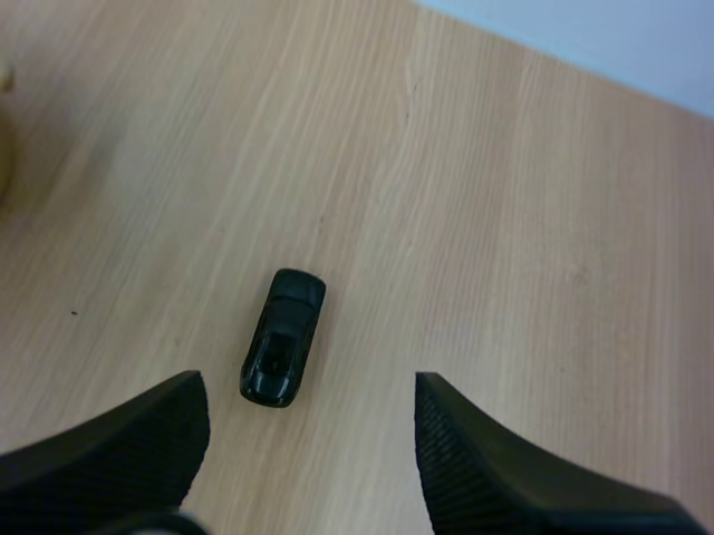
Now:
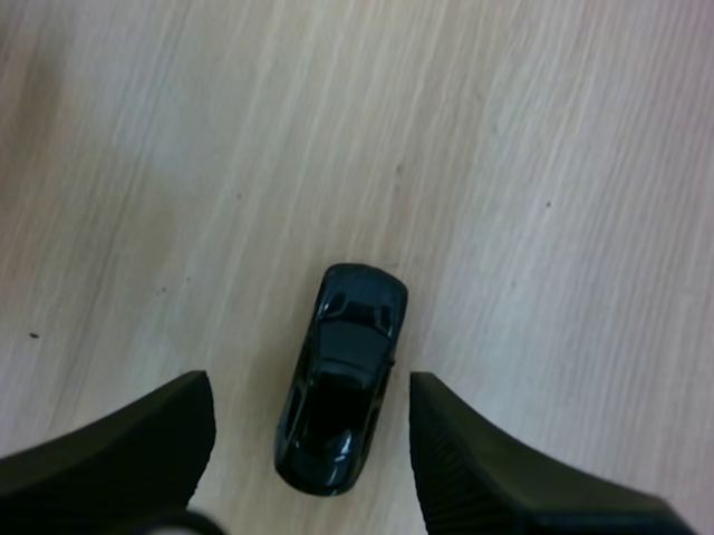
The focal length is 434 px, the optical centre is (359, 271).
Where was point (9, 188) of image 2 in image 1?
[69, 219]
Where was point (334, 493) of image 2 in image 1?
[281, 401]
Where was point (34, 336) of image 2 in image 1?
[74, 313]
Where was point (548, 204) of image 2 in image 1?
[410, 243]
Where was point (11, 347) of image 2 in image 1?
[56, 321]
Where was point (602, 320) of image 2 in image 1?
[445, 311]
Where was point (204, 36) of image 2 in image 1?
[205, 139]
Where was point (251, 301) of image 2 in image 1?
[226, 294]
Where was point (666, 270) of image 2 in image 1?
[480, 283]
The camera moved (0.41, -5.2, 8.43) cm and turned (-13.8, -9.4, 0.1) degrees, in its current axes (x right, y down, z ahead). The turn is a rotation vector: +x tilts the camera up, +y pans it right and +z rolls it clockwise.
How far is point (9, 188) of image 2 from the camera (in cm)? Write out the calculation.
Match in image 1: (69, 219)
Lens distortion: small
With the camera's turn undone = (69, 219) rotated by (13.8, 9.4, -0.1) degrees = (150, 118)
Parallax in x = 150 − 9 = 141 px
Pixels from centre = 150 − 359 = -209 px
Depth = (focal length × move right − pixels from centre × move ahead) ÷ parallax = (434 × 0.41 − (-209) × 8.43) ÷ 141 = (177.94 − (-1761.87)) ÷ 141 = 1939.81 ÷ 141 = 13.8 cm
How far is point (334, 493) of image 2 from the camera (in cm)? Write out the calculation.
Match in image 1: (281, 401)
Lens distortion: small
With the camera's turn undone = (281, 401) rotated by (13.8, 9.4, -0.1) degrees = (355, 292)
Parallax in y = 292 − 493 = -201 px
Pixels from centre = 292 − 271 = 21 px
Depth = (focal length × move down − pixels from centre × move ahead) ÷ parallax = (434 × (-5.2) − 21 × 8.43) ÷ (-201) = (-2256.8 − 177.03) ÷ (-201) = -2433.83 ÷ (-201) = 12.1 cm
